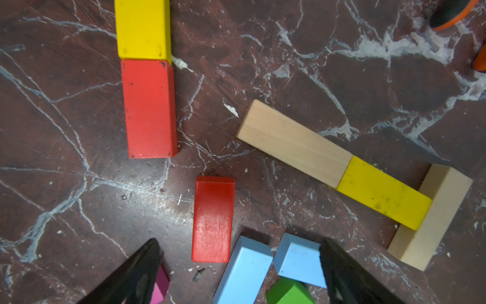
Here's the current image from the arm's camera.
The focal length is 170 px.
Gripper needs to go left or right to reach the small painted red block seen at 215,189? Left.
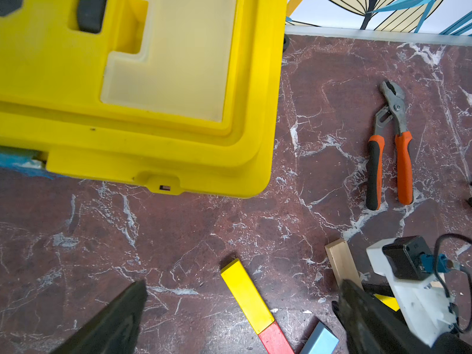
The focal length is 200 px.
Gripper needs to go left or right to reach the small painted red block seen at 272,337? Right.
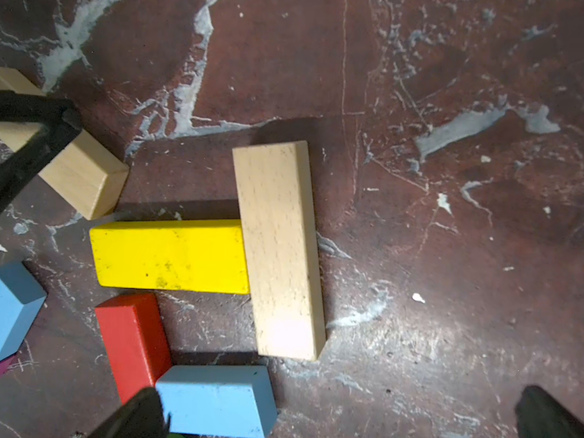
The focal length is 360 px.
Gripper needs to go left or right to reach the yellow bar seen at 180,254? Left.
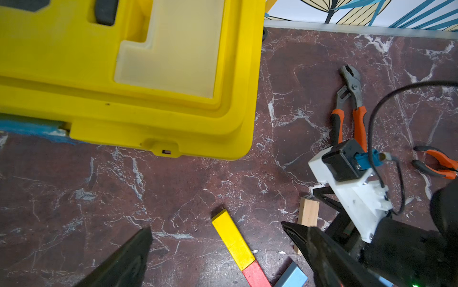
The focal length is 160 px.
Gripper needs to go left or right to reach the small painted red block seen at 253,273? Right.
